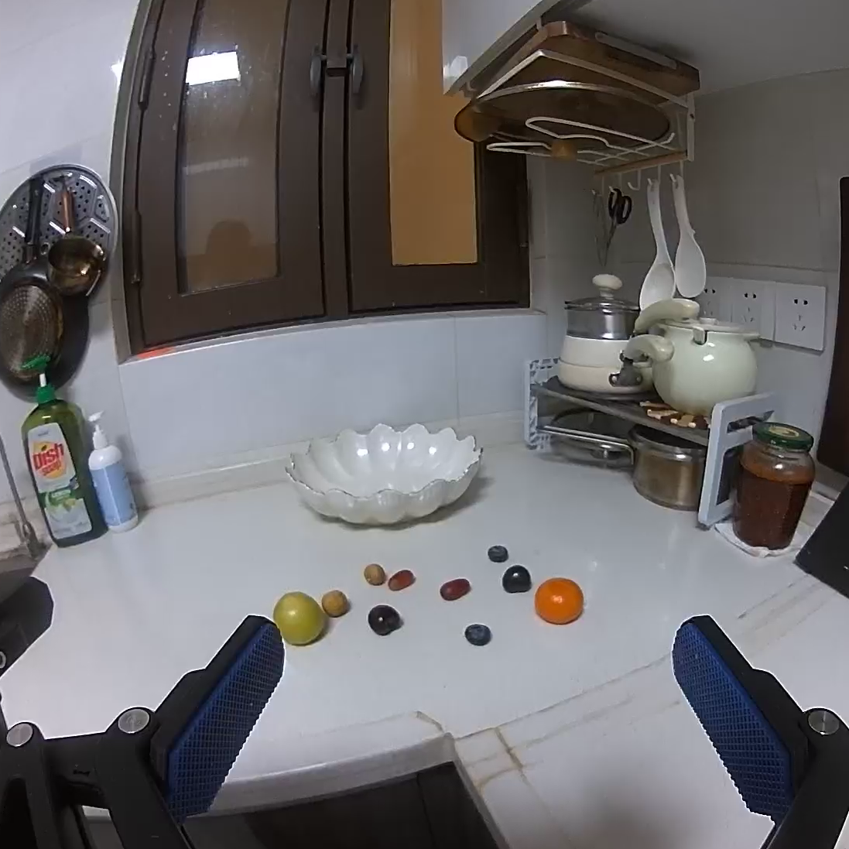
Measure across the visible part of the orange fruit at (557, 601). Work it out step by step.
Real span ≈ 4.6 cm
Opposite edges: (534, 601), (583, 601)
Span in the image = 583 − 534 = 49 px
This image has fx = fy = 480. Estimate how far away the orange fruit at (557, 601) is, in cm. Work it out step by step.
Distance = focal length × real span ÷ span in the image = 480 × 4.6 ÷ 49 = 45.1 cm
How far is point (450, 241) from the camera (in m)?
0.837
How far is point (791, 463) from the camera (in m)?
0.480
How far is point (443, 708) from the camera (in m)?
0.341
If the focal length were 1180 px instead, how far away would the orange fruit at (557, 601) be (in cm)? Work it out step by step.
Distance = focal length × real span ÷ span in the image = 1180 × 4.6 ÷ 49 = 110.8 cm
